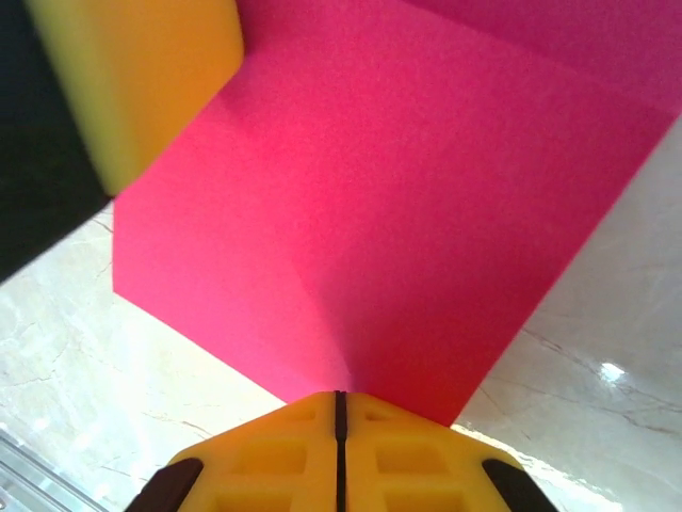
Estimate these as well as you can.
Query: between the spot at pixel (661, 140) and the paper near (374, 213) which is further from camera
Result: paper near (374, 213)
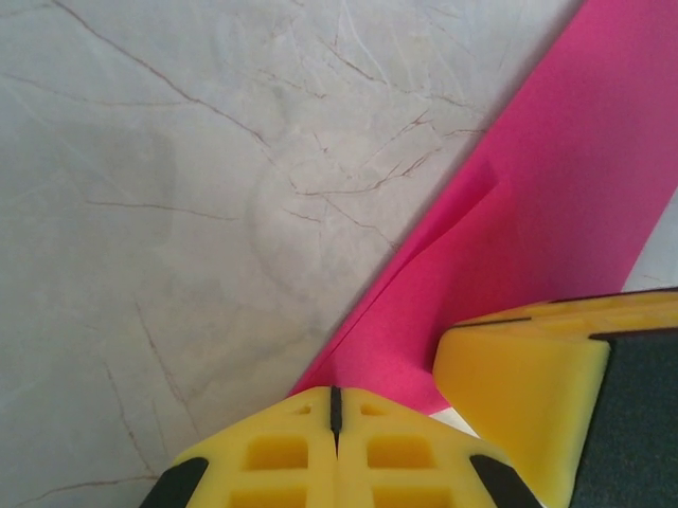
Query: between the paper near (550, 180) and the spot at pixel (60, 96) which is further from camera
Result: paper near (550, 180)
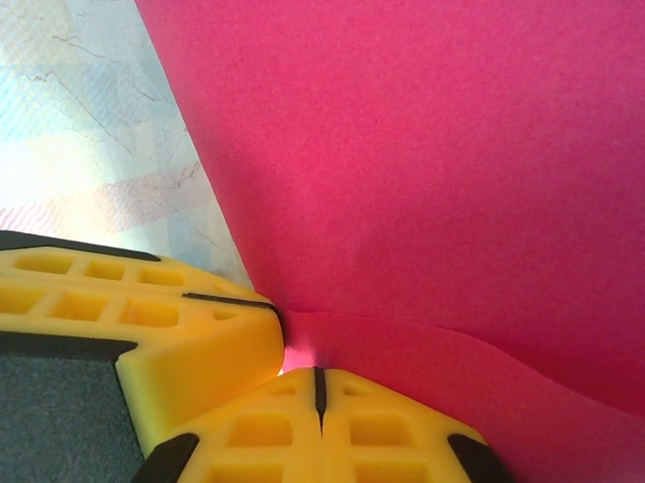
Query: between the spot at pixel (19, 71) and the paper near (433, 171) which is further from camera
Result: spot at pixel (19, 71)
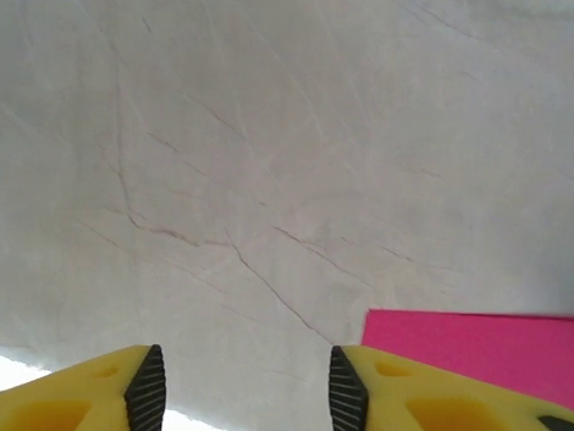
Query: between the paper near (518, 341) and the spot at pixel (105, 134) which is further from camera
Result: paper near (518, 341)
